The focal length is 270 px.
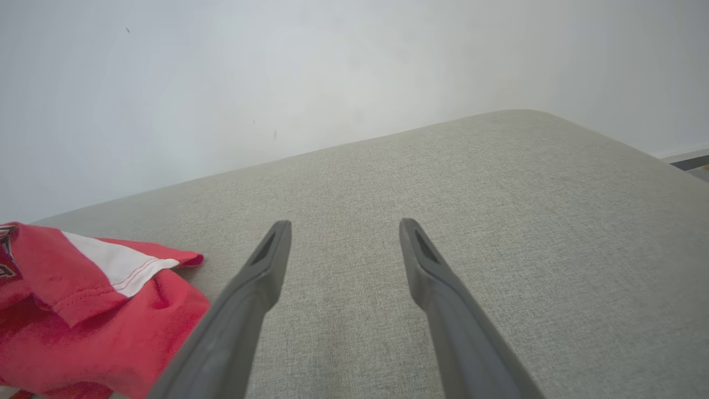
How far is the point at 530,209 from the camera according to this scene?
0.729 ft

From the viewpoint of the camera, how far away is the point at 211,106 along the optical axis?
1.778 feet

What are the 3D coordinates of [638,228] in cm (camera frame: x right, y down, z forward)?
(20.7, 0.5, 18.9)

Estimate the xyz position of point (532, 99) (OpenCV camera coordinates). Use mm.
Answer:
(379, -262, 568)

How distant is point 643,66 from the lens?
53.3cm

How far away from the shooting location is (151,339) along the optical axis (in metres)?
0.156

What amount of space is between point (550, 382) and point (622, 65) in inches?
29.02

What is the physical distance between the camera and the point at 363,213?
256 millimetres

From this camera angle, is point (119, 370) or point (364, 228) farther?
point (364, 228)

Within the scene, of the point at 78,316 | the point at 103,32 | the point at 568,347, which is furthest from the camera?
the point at 103,32

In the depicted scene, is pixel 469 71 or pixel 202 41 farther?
pixel 469 71

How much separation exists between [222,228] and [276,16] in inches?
16.41

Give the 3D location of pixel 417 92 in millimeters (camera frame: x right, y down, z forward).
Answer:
(127, -265, 552)

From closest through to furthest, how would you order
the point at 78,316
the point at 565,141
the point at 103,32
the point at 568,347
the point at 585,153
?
the point at 568,347
the point at 78,316
the point at 585,153
the point at 565,141
the point at 103,32

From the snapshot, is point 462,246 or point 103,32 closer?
point 462,246

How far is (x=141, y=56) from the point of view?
1.589 ft

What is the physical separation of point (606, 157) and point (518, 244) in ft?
0.588

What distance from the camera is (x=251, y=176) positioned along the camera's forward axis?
38.9 centimetres

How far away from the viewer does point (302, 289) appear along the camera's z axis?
7.89 inches

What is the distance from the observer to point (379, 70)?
0.525 metres

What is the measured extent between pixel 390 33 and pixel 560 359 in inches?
21.77

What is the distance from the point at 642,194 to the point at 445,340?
268 millimetres
